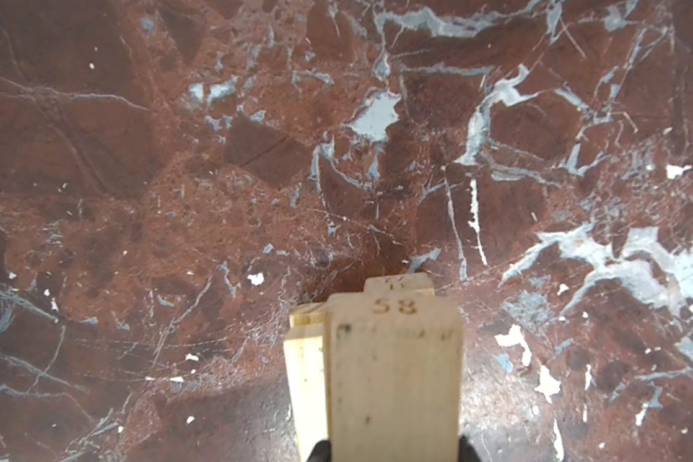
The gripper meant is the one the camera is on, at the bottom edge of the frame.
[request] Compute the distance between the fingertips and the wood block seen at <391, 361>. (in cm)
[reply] 3.1 centimeters in a straight line.
